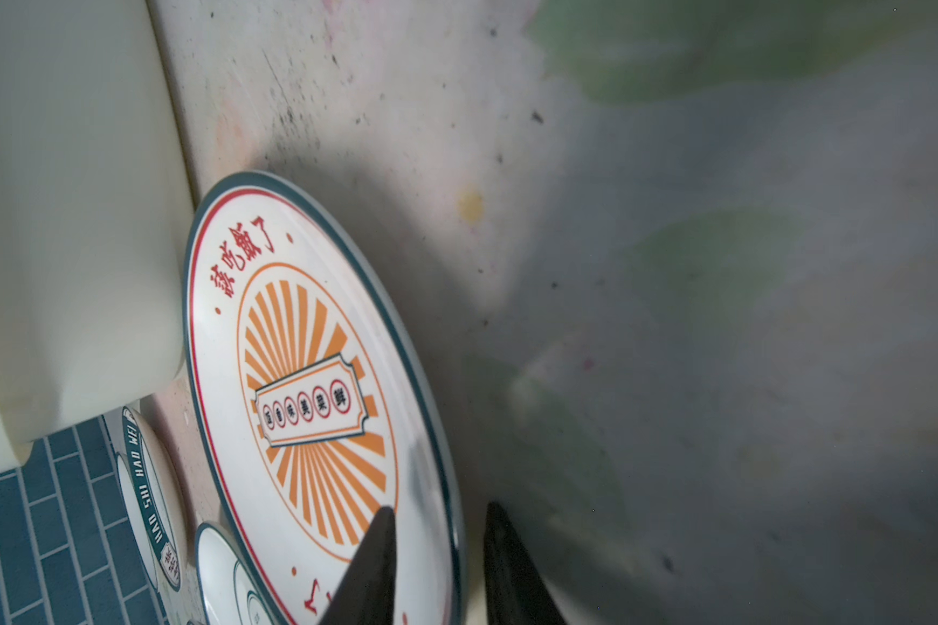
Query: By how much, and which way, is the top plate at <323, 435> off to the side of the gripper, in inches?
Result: left by 1.6 inches
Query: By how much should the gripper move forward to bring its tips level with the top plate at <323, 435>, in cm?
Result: about 4.5 centimeters
